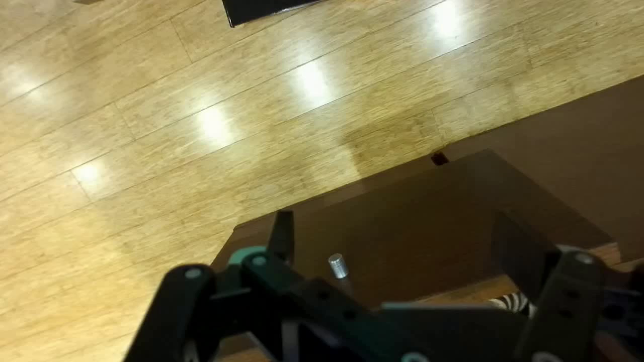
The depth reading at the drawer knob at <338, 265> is 12 inches.
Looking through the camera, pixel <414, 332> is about 3 inches away.
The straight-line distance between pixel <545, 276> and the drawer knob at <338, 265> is 7 inches.
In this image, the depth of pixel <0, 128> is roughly 48 inches.
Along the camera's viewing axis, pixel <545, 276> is 5 inches out.
